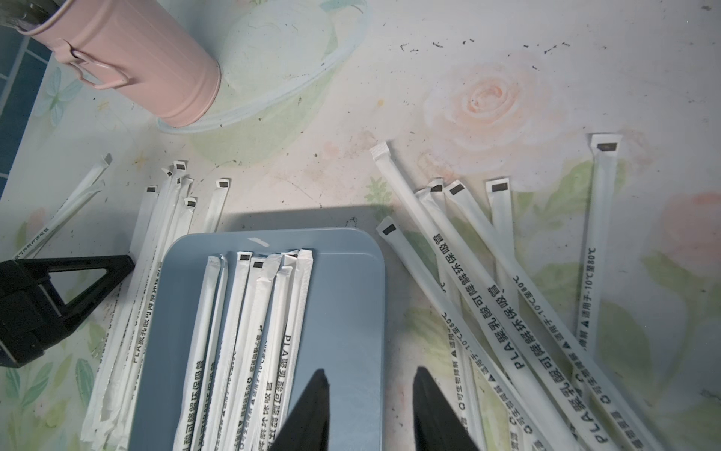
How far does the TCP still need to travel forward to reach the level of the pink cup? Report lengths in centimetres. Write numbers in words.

twenty centimetres

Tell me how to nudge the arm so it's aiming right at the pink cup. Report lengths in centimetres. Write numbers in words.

left twenty-one centimetres and up thirteen centimetres

